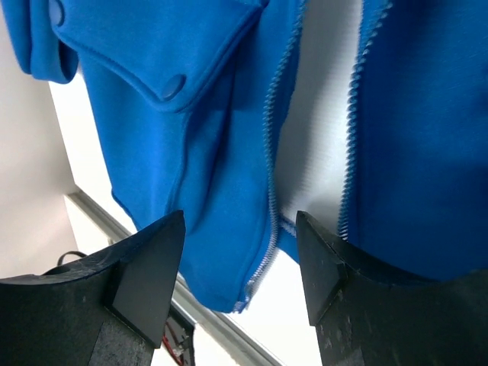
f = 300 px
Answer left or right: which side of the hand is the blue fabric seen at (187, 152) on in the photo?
Left.
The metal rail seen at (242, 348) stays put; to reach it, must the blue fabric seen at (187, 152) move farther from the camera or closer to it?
Farther.
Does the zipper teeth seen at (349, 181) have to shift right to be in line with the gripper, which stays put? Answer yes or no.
No.
